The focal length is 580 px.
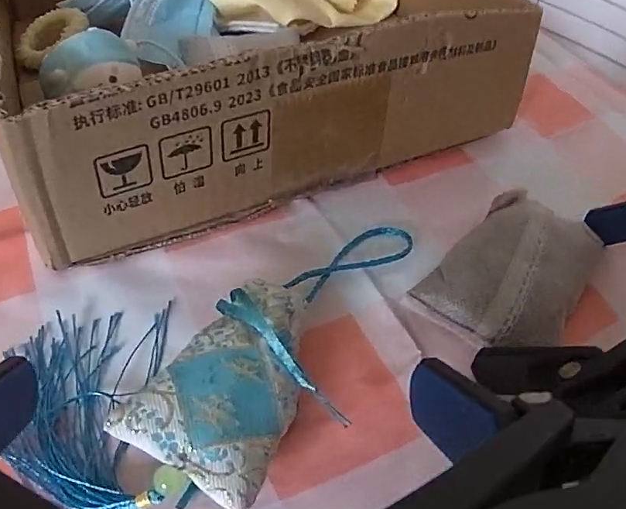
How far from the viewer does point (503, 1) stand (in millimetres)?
270

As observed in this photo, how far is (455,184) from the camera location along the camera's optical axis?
0.28 m

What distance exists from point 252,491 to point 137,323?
8.4 centimetres

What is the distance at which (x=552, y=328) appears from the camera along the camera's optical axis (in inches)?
8.04

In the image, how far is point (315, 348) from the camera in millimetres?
206

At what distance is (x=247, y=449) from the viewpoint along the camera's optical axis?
0.15m

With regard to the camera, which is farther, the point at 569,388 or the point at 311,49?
the point at 311,49

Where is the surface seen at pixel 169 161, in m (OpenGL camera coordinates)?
(-0.052, 0.034, -0.203)

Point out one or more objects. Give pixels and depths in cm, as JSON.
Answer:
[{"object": "blue plush", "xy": [88, 70], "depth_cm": 22.0}, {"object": "blue brocade sachet", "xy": [224, 415], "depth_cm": 15.8}, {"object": "open cardboard box", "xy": [456, 94], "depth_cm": 25.8}]

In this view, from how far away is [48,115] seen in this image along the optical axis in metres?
0.16

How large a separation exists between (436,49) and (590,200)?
4.68 inches

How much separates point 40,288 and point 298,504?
129 millimetres

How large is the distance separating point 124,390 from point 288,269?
0.08 metres

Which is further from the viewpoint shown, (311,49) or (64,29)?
(64,29)

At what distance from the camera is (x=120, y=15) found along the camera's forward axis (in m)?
0.31

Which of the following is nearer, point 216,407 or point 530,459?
point 530,459

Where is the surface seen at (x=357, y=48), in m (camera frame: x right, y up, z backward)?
(0.019, 0.077, -0.209)

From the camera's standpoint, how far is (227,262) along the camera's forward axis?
23.0 cm
